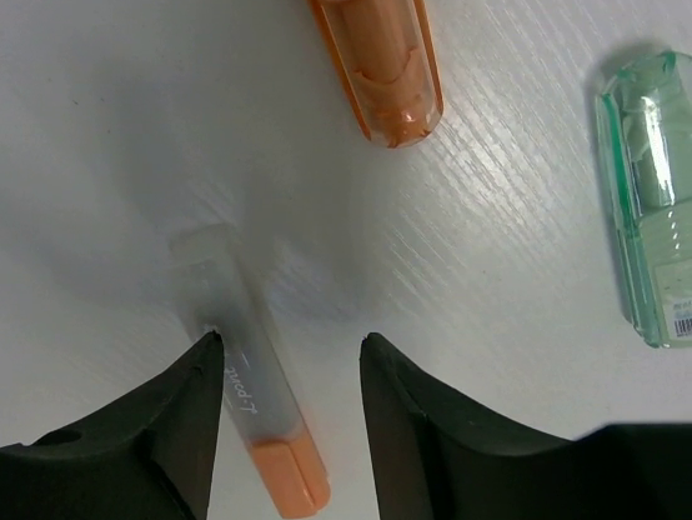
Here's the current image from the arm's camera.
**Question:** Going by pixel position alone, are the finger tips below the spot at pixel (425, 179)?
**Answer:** yep

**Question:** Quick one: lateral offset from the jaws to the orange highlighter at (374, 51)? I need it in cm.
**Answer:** 1.9 cm right

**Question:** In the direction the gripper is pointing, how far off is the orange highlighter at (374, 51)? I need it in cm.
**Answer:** 2.8 cm

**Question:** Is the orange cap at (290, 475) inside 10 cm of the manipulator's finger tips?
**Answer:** yep

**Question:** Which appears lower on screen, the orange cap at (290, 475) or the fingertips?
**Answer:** the orange cap at (290, 475)

